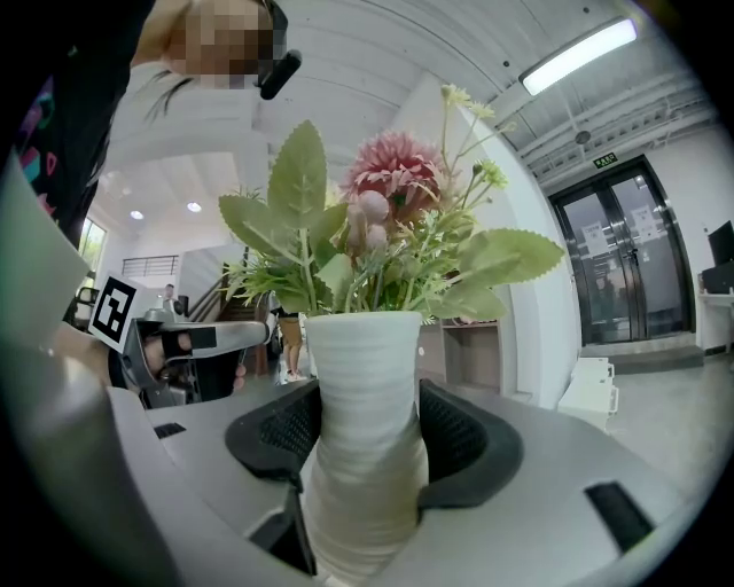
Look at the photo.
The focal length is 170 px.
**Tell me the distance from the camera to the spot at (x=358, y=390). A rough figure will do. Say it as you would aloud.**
eight centimetres

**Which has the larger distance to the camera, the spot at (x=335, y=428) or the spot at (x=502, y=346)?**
the spot at (x=502, y=346)

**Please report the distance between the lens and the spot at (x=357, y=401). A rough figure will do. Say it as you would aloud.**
eight centimetres

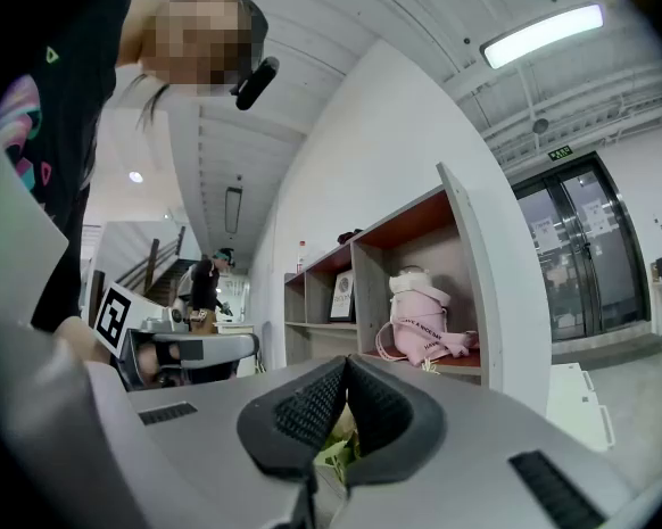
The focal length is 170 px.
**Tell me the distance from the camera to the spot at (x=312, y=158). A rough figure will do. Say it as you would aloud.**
one hundred forty-four centimetres

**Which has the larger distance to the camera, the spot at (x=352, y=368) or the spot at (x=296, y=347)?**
the spot at (x=296, y=347)

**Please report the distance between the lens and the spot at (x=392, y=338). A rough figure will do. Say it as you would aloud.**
forty-two centimetres

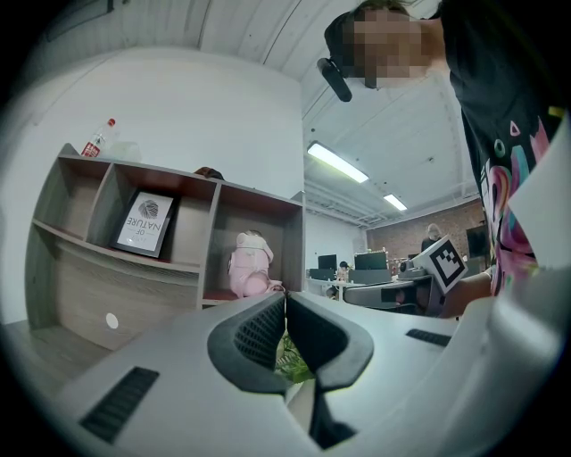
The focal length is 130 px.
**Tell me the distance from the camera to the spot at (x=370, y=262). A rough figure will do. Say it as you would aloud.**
two hundred forty-three centimetres

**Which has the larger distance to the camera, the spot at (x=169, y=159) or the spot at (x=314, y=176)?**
the spot at (x=314, y=176)

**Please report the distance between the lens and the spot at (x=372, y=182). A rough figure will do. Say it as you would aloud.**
three hundred twenty-two centimetres

